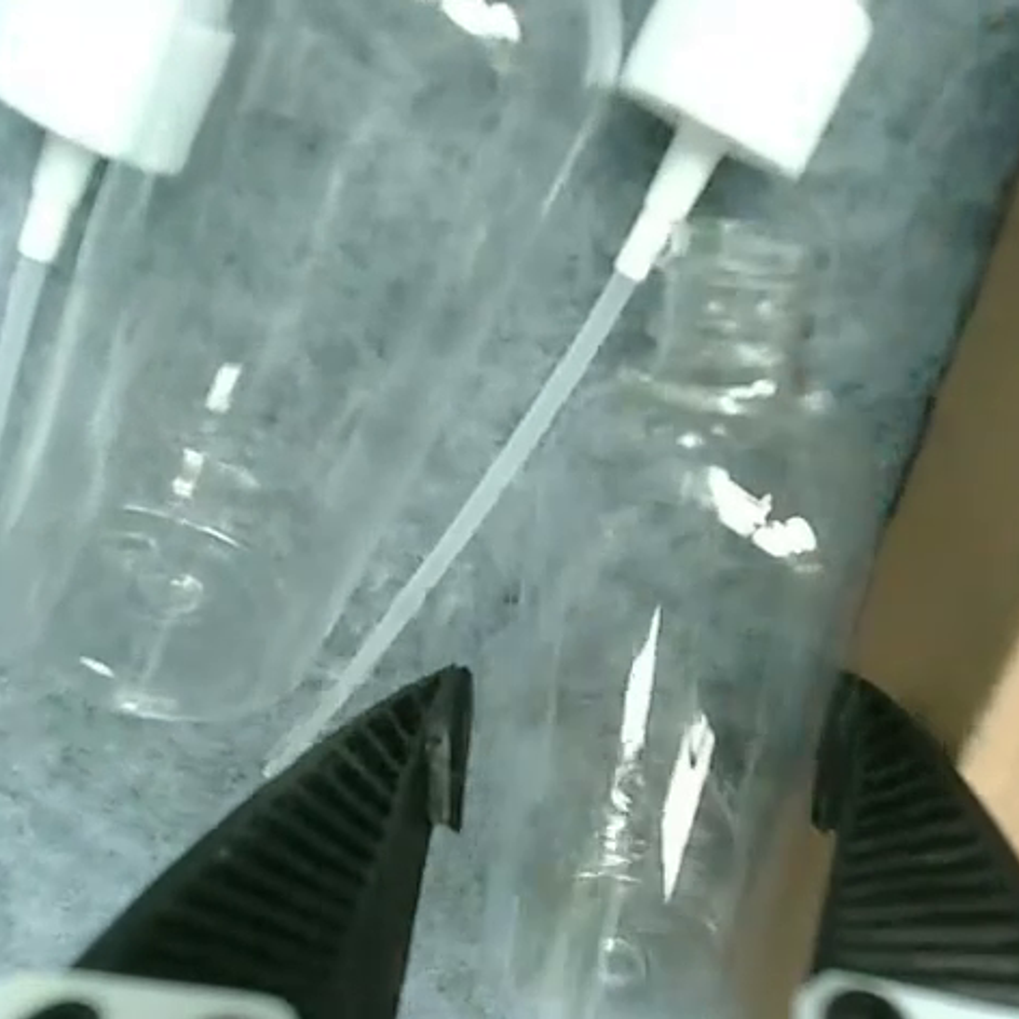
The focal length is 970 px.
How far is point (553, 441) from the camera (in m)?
0.136
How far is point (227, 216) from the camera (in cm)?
12.5
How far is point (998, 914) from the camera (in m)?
0.084
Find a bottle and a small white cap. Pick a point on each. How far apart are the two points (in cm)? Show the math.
Bottle: at (689, 627), depth ≈ 14.6 cm
Small white cap: at (756, 74), depth ≈ 9.9 cm
Offset across the image ≈ 6.1 cm
Depth offset = 14.6 - 9.9 = 4.7 cm
Straight-line distance = sqrt(offset across the image^2 + depth offset^2) = sqrt(6.1^2 + 4.7^2) = 7.7 cm
